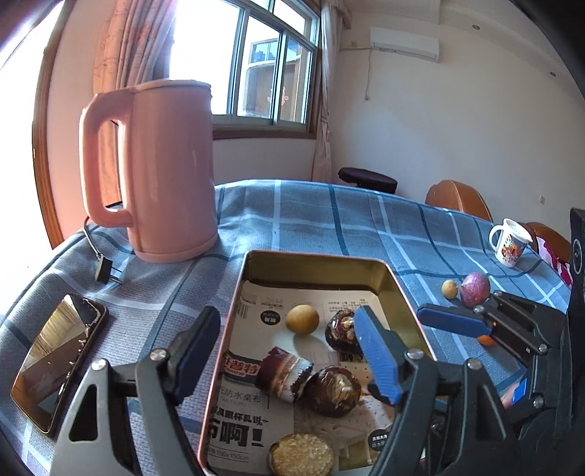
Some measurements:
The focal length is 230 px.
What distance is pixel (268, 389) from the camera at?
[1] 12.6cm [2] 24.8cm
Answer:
1
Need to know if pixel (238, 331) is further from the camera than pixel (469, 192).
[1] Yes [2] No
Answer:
2
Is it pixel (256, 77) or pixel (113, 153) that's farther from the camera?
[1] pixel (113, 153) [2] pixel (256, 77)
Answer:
2
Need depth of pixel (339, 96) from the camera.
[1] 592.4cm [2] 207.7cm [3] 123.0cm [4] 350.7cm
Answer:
2
